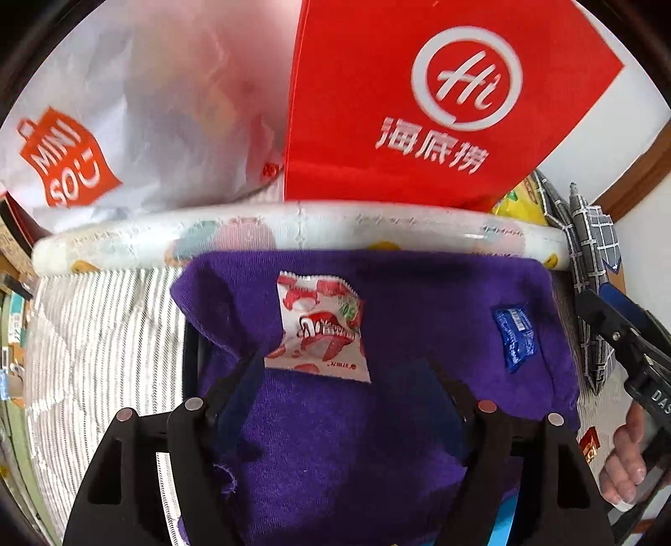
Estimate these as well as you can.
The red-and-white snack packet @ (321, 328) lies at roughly 16 cm from the camera.
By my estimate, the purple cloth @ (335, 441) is 15 cm from the camera.
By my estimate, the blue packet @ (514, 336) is 20 cm from the camera.
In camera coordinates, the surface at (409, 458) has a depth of 15 cm.
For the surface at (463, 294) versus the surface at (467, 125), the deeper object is the surface at (463, 294).
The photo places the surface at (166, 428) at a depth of 6 cm.
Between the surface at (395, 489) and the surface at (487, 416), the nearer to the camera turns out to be the surface at (487, 416).
